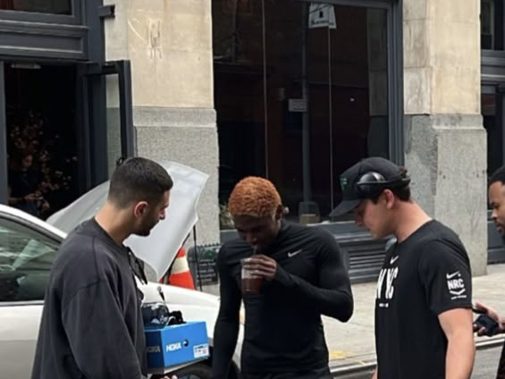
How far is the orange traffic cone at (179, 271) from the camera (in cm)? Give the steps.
Edges: (182, 247), (193, 290)
True span ≈ 36.5 cm
Span in the image = √((193 − 182)² + (290 − 247)²) = 44 px
Focal length ≈ 1230 px
Depth = focal length × true span ÷ span in the image = 1230 × 36.5 ÷ 44 = 1020.3 cm
